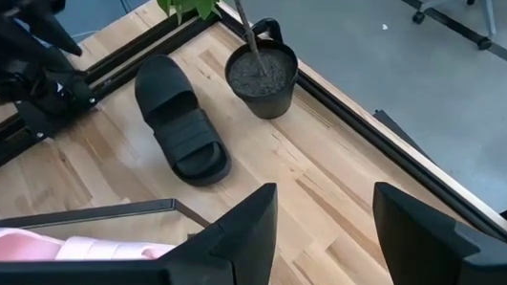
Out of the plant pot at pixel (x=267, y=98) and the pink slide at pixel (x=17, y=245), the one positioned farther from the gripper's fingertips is the plant pot.
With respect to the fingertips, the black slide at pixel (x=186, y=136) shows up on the left side of the frame.
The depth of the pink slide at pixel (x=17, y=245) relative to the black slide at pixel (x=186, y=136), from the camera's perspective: closer.
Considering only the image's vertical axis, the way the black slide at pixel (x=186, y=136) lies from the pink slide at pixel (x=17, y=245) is up.
